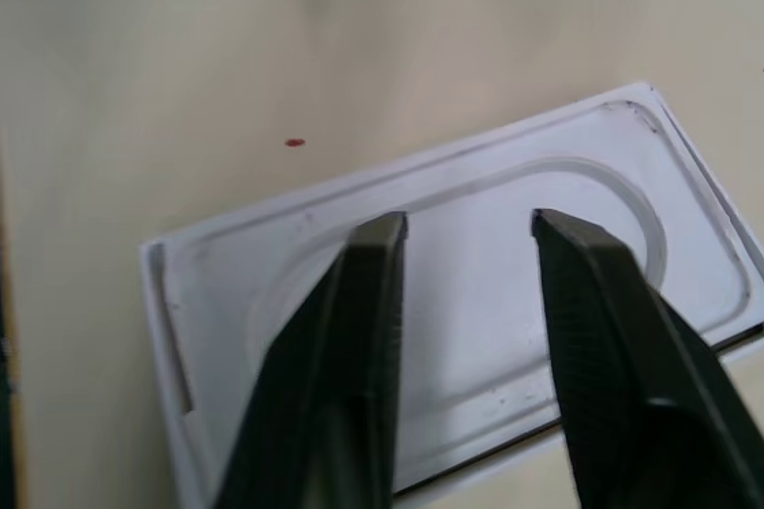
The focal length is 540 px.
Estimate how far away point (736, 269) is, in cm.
15.5
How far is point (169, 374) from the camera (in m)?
0.135
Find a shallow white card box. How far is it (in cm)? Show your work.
Location: (607, 158)
Edge pixels: (412, 157), (503, 443)
Span in the image = sqrt((503 - 412)^2 + (443 - 157)^2) = 300 px
Actual span: about 8.4 cm
Distance from the camera = focal length * actual span / span in the image = 540 * 8.4 / 300 = 15.1 cm
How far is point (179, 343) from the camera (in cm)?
13.7
